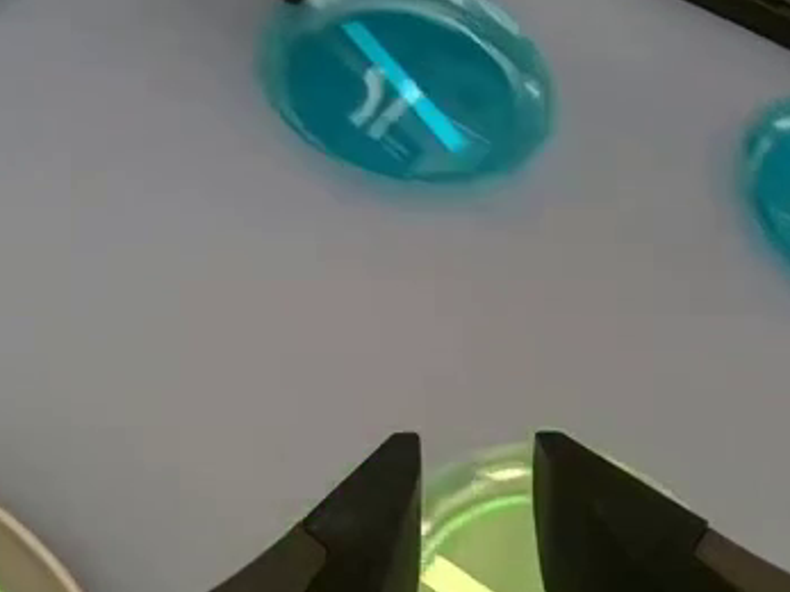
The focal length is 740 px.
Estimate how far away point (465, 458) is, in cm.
30.1
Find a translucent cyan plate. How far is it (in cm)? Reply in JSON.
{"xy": [406, 76], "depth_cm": 39.9}
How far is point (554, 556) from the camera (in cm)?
9.3
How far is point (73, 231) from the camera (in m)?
0.322
